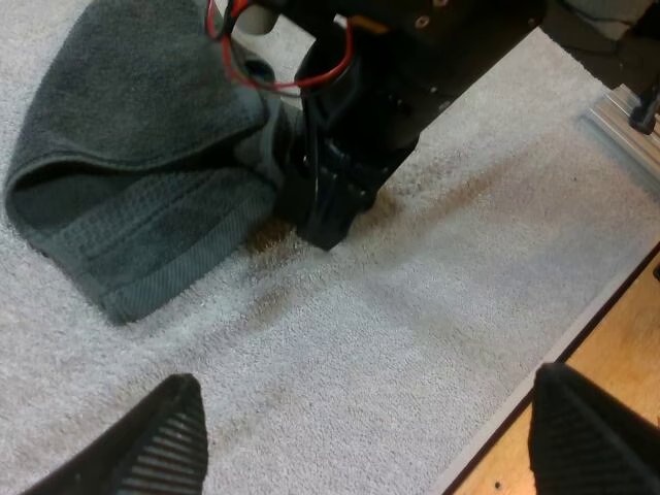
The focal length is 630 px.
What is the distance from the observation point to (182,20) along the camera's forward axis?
38.9 cm

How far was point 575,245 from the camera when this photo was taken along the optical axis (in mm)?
493

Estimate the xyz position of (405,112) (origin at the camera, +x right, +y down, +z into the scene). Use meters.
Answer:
(0.028, -0.064, 0.278)

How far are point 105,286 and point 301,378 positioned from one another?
11.9 cm

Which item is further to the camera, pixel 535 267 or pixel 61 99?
pixel 535 267

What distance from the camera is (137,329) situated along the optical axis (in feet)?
1.115

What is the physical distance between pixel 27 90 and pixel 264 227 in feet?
0.566

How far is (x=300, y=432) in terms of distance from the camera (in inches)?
13.35

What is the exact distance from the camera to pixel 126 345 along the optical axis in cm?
33.3

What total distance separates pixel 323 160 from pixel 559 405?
0.239 m

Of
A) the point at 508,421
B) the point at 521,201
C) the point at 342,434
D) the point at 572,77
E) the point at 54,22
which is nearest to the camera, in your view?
the point at 342,434

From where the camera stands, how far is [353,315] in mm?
390

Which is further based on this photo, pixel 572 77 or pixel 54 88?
pixel 572 77

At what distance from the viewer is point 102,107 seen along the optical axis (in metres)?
0.372

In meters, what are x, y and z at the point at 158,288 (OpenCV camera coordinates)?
(-0.104, 0.017, 0.354)

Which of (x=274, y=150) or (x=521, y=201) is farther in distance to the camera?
(x=521, y=201)

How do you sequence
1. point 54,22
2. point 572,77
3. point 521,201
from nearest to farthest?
point 54,22 < point 521,201 < point 572,77

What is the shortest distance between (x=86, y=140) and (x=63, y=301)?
9.6cm

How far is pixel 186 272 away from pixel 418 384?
15.3 cm

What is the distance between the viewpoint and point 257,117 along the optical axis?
39.1 centimetres

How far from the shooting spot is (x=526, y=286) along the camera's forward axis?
0.453 m

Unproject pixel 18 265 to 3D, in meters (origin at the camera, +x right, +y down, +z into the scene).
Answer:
(-0.173, 0.004, 0.337)

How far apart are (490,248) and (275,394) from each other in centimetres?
20.2
